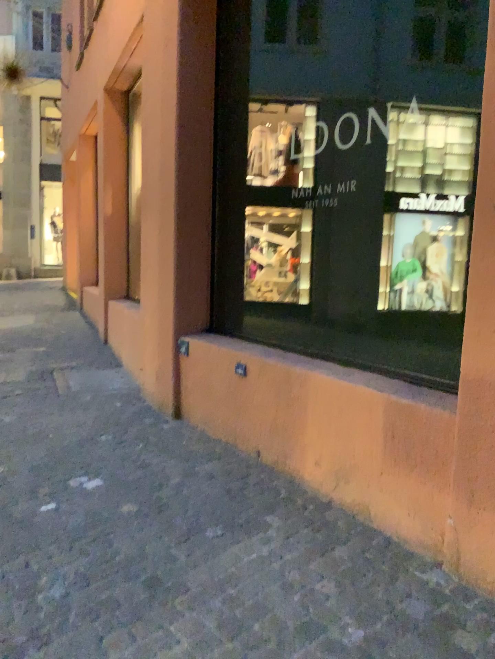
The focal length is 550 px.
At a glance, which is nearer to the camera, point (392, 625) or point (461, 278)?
point (392, 625)

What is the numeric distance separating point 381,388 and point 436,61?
1539 millimetres

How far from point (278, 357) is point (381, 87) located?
1.55 m

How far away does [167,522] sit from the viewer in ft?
8.60

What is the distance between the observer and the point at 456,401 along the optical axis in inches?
85.7

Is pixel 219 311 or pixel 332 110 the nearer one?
pixel 332 110

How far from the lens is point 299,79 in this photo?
131 inches

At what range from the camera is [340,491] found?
278 cm

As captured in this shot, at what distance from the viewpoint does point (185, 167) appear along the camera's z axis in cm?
397

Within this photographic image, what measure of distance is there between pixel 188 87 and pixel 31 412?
9.08 feet

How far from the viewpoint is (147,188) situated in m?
4.41

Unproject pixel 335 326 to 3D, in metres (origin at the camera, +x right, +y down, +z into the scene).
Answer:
(0.51, 0.03, 3.17)

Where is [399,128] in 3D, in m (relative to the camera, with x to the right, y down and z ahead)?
(0.76, -0.97, 2.73)

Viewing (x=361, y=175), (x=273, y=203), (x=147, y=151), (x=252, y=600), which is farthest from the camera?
(x=147, y=151)

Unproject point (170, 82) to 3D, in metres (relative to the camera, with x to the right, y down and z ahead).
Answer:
(-0.55, -1.72, 3.92)

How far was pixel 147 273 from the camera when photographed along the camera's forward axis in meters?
4.52

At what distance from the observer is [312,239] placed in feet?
10.8

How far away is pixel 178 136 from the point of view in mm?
3928

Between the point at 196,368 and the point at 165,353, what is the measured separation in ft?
1.43

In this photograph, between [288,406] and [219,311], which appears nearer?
[288,406]

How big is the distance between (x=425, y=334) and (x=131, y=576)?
1702mm

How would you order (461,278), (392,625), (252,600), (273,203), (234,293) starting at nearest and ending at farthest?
1. (392,625)
2. (252,600)
3. (461,278)
4. (273,203)
5. (234,293)

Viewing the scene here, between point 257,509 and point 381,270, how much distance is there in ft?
4.52
